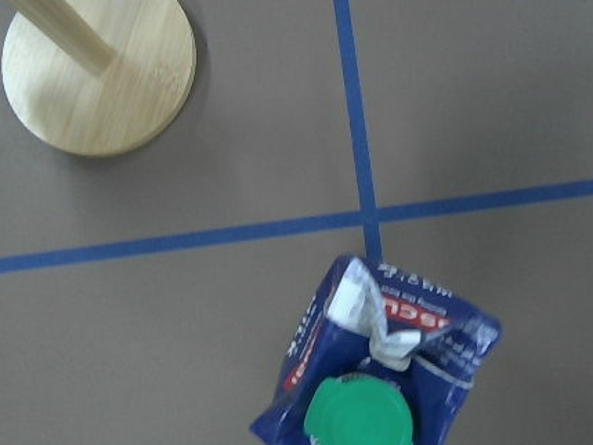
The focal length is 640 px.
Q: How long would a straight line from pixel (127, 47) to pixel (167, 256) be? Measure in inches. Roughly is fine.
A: around 5 in
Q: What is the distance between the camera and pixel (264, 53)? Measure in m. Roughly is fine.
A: around 0.43 m
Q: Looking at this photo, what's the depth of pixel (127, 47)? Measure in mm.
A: around 426 mm
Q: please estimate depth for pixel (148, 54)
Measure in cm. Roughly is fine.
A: around 42 cm
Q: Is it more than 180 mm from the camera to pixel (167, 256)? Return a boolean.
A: true
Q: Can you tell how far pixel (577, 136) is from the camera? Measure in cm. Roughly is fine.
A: around 40 cm
